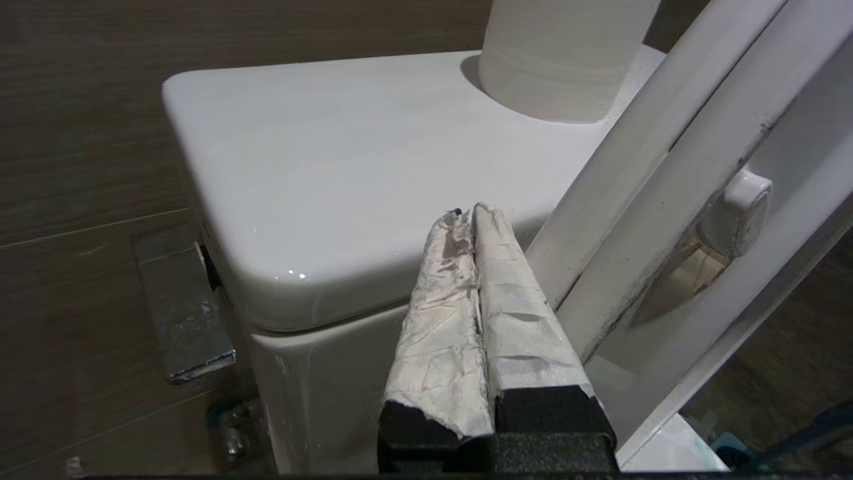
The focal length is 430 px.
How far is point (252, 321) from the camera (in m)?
0.16
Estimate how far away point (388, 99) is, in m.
0.26
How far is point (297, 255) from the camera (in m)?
0.15
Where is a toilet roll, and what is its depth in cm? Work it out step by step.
Pixel: (561, 44)
Endpoints: (479, 61), (631, 61)
Span in pixels = 631 - 479 = 152 px
Actual span: about 9.2 cm
Distance from the camera = focal length * actual span / span in pixels = 430 * 9.2 / 152 = 26.0 cm
